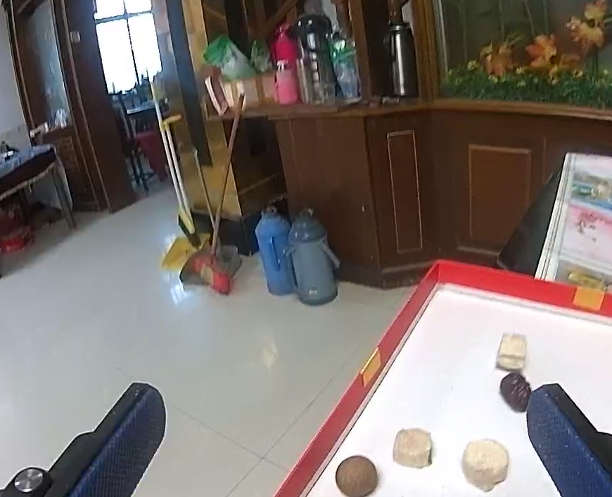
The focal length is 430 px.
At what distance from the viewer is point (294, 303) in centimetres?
180.4

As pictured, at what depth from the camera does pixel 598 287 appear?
1.128ft

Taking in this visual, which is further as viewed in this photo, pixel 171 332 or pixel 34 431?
pixel 171 332

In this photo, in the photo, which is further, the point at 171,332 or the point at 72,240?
the point at 72,240

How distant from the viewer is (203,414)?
4.343 ft

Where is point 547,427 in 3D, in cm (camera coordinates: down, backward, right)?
(4.4, -8.8, 5.8)

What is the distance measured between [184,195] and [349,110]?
1.195 m

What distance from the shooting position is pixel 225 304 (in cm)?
188.8

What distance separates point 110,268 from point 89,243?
0.621 meters

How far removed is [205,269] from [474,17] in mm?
1585

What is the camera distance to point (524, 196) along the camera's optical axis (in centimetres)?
137.8

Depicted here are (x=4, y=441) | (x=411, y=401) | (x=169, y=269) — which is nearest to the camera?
(x=411, y=401)

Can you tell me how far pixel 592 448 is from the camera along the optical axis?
0.068 metres

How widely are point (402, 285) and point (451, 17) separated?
1.078 metres

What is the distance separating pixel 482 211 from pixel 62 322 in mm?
2040

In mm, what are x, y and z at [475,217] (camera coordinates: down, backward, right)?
(-119, -1539, 634)

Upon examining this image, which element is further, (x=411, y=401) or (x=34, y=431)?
(x=34, y=431)

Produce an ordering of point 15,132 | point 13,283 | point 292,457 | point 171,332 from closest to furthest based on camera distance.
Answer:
point 292,457
point 171,332
point 13,283
point 15,132

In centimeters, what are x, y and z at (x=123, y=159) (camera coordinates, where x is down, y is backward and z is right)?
(-76.3, -346.7, -158.4)

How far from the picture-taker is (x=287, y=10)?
6.071 feet

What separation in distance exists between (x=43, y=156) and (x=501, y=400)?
12.002 ft

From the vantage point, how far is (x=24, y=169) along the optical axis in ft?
9.325

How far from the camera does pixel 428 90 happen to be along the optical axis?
144.1 cm
